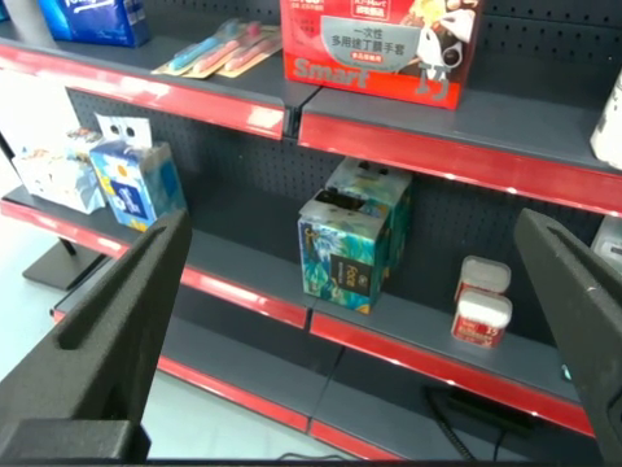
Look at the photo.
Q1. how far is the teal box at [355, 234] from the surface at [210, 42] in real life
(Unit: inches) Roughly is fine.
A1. My estimate is 14 inches.

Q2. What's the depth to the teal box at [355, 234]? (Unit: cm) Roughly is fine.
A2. 65 centimeters, roughly.

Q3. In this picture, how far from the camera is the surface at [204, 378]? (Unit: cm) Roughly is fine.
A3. Looks like 101 centimeters.

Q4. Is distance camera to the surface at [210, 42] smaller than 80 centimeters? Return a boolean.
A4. True

